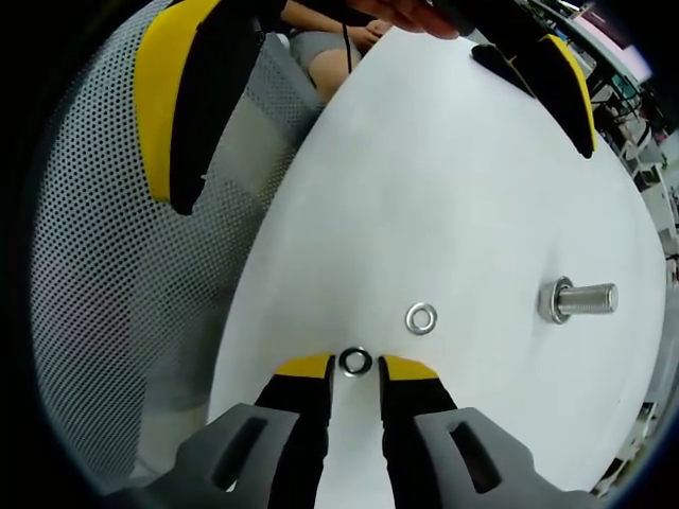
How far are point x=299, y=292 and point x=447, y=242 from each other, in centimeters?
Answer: 9.7cm
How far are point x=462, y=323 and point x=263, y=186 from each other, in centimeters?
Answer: 16.7cm
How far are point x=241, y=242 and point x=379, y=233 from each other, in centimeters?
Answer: 9.7cm
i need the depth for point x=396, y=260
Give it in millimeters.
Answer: 133mm
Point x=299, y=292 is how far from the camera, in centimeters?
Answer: 13.2cm
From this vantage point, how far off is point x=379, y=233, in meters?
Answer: 0.136m
